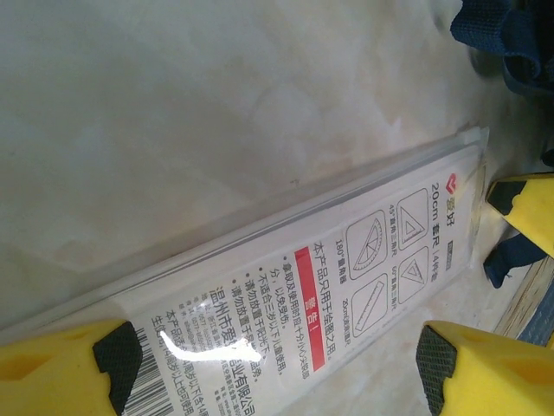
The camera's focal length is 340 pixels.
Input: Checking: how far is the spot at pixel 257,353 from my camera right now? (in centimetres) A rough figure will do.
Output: 12 cm
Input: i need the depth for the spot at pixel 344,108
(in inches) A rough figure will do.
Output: 5 in
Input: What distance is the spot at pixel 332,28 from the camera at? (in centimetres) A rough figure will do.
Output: 11 cm
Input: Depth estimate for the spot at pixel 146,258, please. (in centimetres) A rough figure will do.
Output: 9 cm
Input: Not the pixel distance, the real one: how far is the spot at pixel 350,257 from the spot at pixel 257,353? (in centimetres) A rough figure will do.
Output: 5 cm
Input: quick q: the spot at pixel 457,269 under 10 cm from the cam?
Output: No
